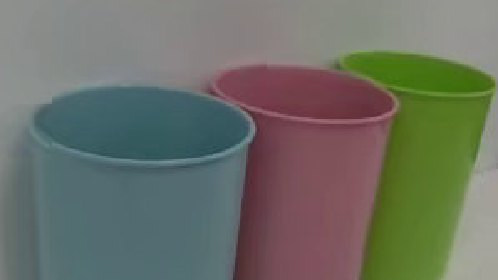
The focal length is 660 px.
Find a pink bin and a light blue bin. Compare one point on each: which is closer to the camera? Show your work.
Pink bin: pixel (316, 155), depth ~ 53.2 cm
Light blue bin: pixel (138, 218), depth ~ 43.4 cm
Depths: 43.4 < 53.2
Closer to the camera: light blue bin
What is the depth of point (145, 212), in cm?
43.3
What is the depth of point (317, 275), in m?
0.59
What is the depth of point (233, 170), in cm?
46.2
